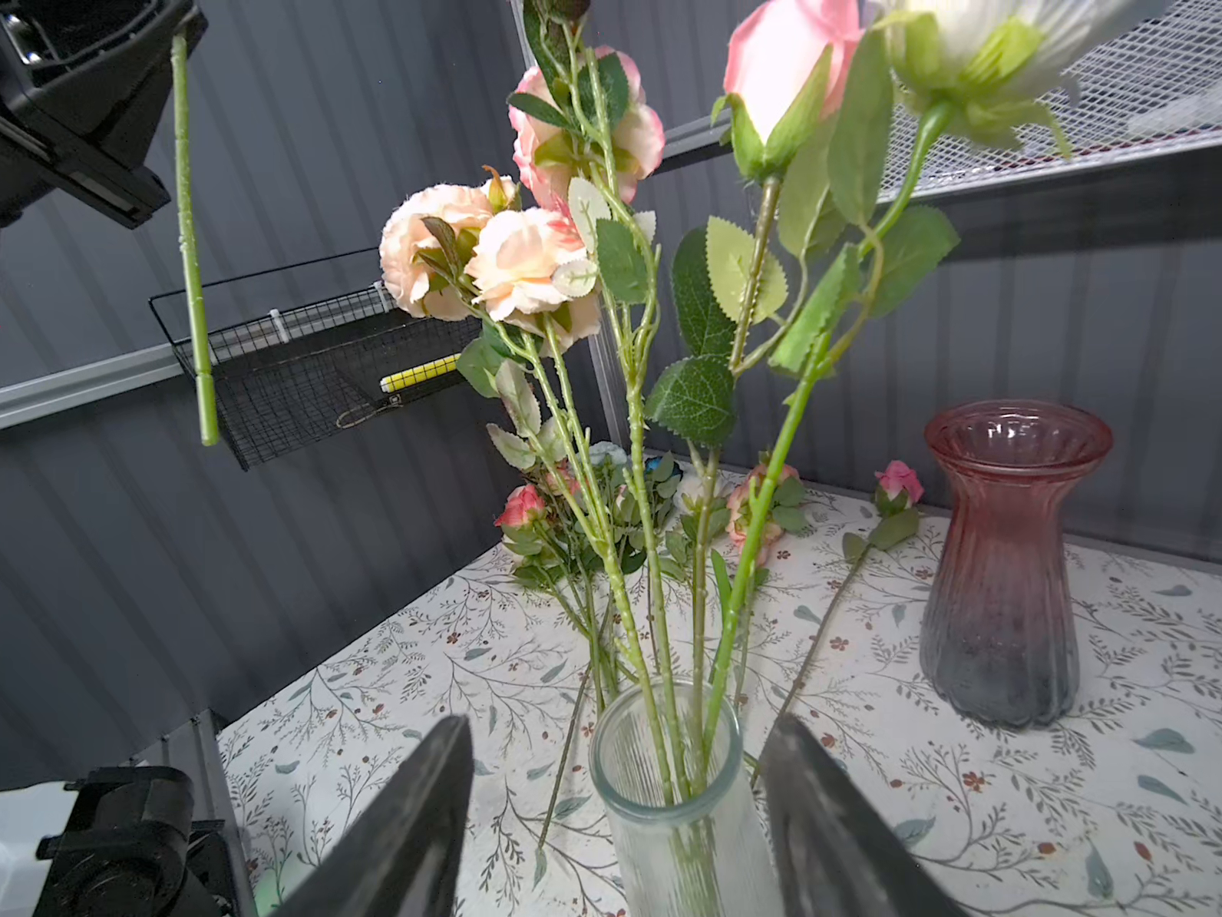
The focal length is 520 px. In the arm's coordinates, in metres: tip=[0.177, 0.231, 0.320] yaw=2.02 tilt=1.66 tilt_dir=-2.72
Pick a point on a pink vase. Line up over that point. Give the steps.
Pink vase: pixel (1023, 638)
Spot straight below the gripper: below the picture
Error right in the picture ≈ 0.240 m
Error up in the picture ≈ 0.212 m
Picture right, in the arm's axes = (cos(yaw), sin(yaw)) = (cos(2.02), sin(2.02)) = (-0.434, 0.901)
Picture up, in the arm's axes = (-sin(yaw), cos(yaw)) = (-0.901, -0.434)
Move = error right × picture right + error up × picture up = 0.240 × (-0.434, 0.901) + 0.212 × (-0.901, -0.434) = (-0.295, 0.124) m
Target = tip + move = (0.177, 0.231) + (-0.295, 0.124) = (-0.118, 0.355) m
Distance to move = √((-0.295)² + 0.124²) = 0.320 m
Lined up to begin with (within 0.02 m)? 0.320 ≥ 0.02, so no
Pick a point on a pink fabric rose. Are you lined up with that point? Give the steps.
Pink fabric rose: pixel (639, 139)
Spot straight below the gripper: below the picture
Error right in the picture ≈ 0.040 m
Error up in the picture ≈ 0.236 m
Picture right, in the arm's axes = (cos(yaw), sin(yaw)) = (cos(2.02), sin(2.02)) = (-0.434, 0.901)
Picture up, in the arm's axes = (-sin(yaw), cos(yaw)) = (-0.901, -0.434)
Move = error right × picture right + error up × picture up = 0.040 × (-0.434, 0.901) + 0.236 × (-0.901, -0.434) = (-0.230, -0.066) m
Target = tip + move = (0.177, 0.231) + (-0.230, -0.066) = (-0.053, 0.165) m
Distance to move = √((-0.230)² + (-0.066)²) = 0.239 m
Lined up (within 0.02 m)? 0.239 ≥ 0.02, so no
